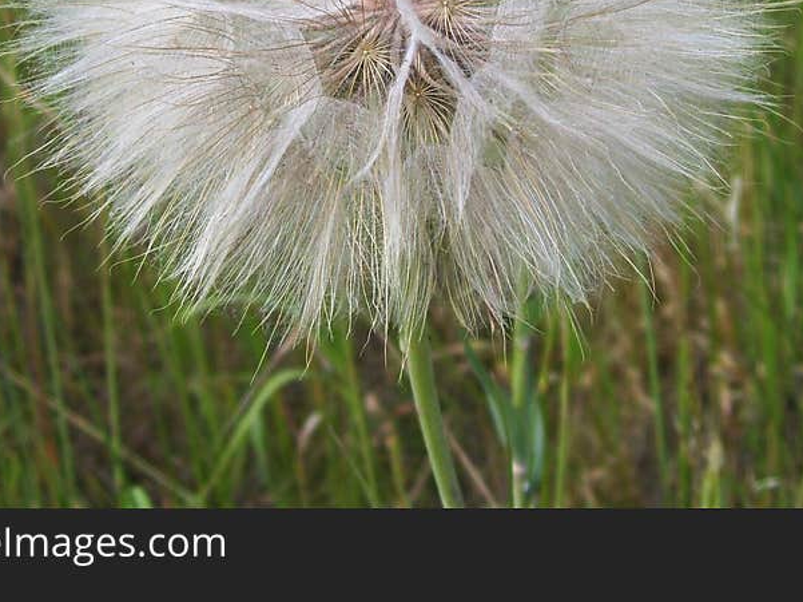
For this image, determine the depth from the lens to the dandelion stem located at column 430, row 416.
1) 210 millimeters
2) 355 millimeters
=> 1
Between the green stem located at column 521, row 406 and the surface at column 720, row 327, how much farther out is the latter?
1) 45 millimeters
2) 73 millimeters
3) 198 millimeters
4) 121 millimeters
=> 2
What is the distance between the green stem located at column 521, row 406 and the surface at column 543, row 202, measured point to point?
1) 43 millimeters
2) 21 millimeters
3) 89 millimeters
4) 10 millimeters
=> 1
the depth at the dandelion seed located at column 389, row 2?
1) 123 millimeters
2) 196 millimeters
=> 2
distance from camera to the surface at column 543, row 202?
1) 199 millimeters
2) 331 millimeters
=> 1
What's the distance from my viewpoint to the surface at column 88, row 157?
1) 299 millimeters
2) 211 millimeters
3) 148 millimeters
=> 2
